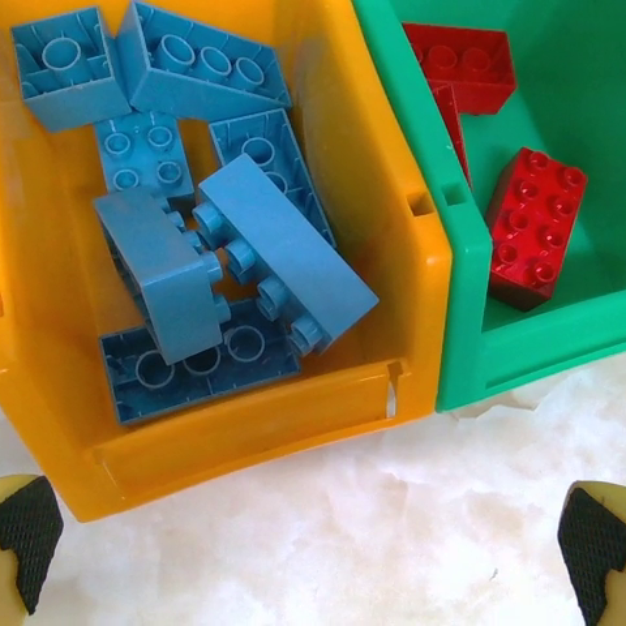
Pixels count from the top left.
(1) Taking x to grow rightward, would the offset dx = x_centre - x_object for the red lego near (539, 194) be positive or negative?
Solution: Negative
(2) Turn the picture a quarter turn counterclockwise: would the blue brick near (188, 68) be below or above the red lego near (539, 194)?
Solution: Below
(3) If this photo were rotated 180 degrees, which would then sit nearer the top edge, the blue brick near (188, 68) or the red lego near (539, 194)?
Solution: The red lego
